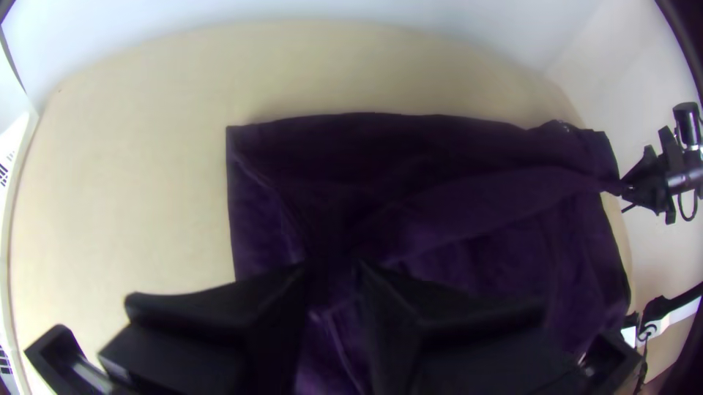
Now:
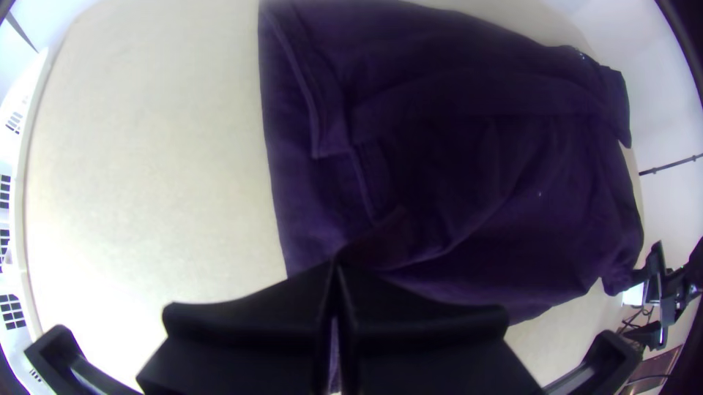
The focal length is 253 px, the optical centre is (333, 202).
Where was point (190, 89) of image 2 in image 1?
[161, 230]
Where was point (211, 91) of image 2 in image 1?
[181, 236]
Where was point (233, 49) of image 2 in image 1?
[202, 184]
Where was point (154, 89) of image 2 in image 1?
[126, 220]
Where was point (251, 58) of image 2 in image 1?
[220, 199]
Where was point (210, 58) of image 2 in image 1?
[179, 193]
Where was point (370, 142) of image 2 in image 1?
[343, 303]
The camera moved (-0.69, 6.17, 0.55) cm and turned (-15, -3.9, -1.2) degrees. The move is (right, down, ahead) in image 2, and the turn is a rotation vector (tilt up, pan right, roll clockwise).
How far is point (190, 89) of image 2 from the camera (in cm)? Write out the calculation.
In image 1: (161, 230)
Lens distortion: too large to triangulate
Estimated depth ~ 15.4 cm
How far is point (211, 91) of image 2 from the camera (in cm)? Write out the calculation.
In image 1: (181, 236)
Lens distortion: too large to triangulate
Estimated depth ~ 15.6 cm
